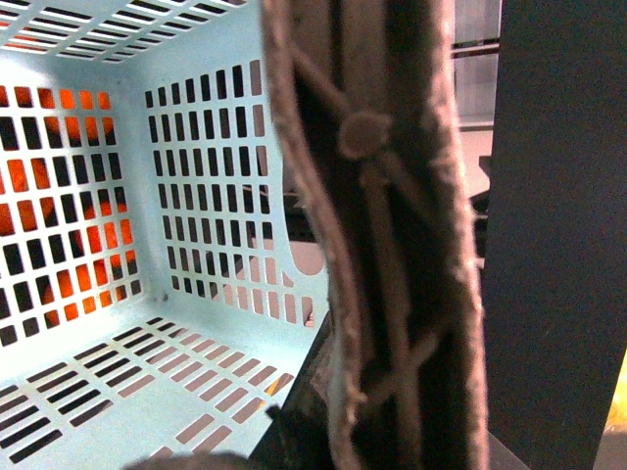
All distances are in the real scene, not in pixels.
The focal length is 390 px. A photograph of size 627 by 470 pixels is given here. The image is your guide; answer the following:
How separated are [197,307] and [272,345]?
0.08 metres

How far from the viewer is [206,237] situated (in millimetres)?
308

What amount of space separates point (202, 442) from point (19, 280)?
0.558 feet

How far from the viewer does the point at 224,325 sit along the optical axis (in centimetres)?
31.9

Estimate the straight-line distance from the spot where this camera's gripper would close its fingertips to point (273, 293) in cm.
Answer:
19.8

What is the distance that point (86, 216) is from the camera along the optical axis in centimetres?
29.6

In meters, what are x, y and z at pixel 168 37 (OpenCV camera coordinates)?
(-0.096, -0.135, 0.258)

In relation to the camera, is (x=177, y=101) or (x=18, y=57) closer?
(x=18, y=57)

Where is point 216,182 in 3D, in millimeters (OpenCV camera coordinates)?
(-72, -43, 291)

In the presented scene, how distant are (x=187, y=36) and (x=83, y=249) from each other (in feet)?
0.57

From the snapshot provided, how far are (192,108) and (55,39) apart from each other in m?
0.09

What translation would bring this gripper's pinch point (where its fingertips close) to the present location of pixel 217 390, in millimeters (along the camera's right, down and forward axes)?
(-74, 82, 158)

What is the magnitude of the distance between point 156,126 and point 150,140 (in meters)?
0.01

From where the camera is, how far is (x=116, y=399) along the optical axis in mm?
251

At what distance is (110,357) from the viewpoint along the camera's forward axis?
291mm

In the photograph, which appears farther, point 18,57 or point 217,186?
point 217,186

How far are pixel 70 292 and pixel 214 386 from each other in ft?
0.45

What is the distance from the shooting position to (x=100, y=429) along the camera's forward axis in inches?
9.06

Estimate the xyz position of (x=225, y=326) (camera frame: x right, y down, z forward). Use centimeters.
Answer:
(-7.1, 7.0, 31.9)

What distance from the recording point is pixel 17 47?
242 mm

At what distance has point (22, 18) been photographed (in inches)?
7.81

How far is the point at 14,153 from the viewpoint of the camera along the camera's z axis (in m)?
0.25

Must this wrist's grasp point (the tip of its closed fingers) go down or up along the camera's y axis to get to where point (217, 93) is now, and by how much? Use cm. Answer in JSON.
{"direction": "up", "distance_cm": 12.0}
